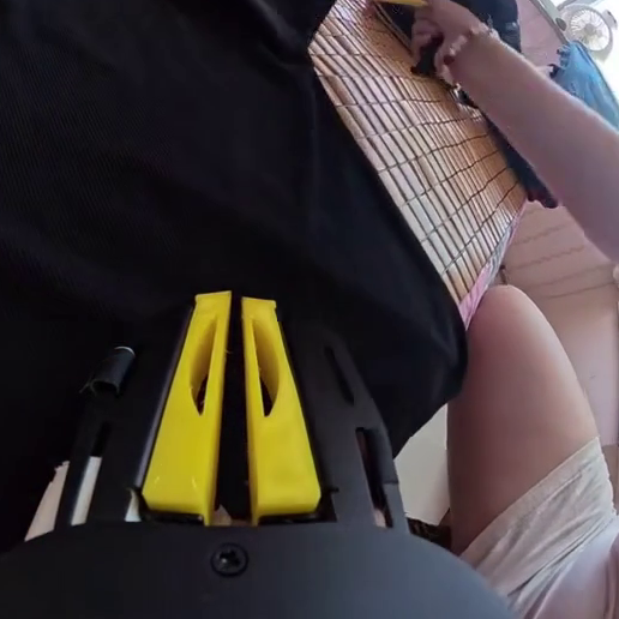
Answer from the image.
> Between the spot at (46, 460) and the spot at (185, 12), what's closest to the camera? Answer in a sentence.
Between the spot at (46, 460) and the spot at (185, 12), the one closer to the camera is the spot at (46, 460).
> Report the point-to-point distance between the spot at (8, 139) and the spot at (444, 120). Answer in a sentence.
The vector from the spot at (8, 139) to the spot at (444, 120) has a length of 22 in.
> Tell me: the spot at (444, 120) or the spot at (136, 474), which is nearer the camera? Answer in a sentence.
The spot at (444, 120) and the spot at (136, 474) differ in depth, and the closer of them is the spot at (136, 474).
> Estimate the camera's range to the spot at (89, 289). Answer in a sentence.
Along the camera's viewing axis, the spot at (89, 289) is 5 in out.
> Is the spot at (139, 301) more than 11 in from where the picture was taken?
no
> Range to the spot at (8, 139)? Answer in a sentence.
Relative to the camera, the spot at (8, 139) sits at a depth of 5 in.
